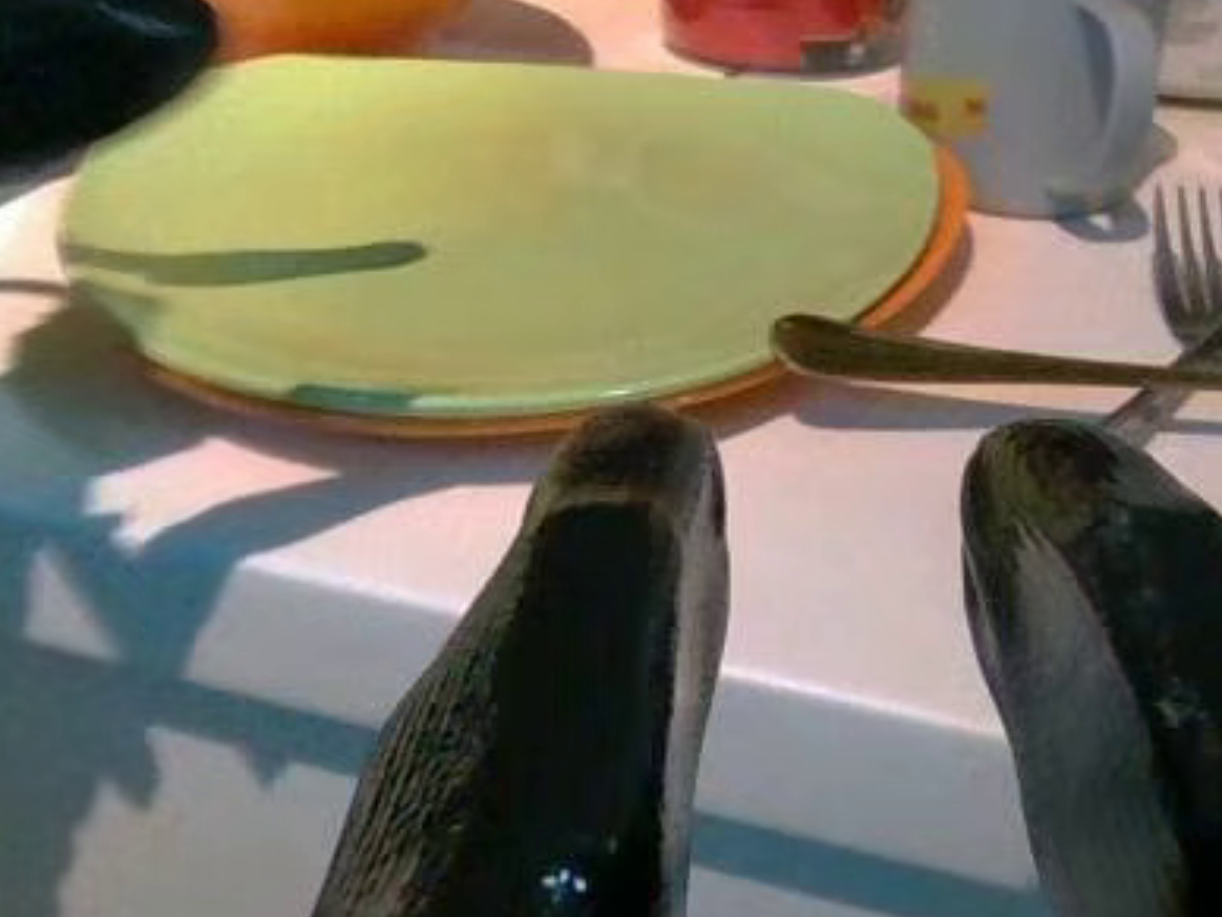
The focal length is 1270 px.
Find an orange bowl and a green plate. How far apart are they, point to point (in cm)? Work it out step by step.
Orange bowl: pixel (376, 4), depth: about 41.8 cm
Green plate: pixel (332, 234), depth: about 31.7 cm
Offset across the image: about 8.8 cm
Depth offset = 41.8 - 31.7 = 10.1 cm
Total distance = sqrt(offset across the image^2 + depth offset^2) = sqrt(8.8^2 + 10.1^2) = 13.4 cm
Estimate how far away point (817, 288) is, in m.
0.296
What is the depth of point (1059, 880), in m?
0.083
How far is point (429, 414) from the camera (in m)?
0.242
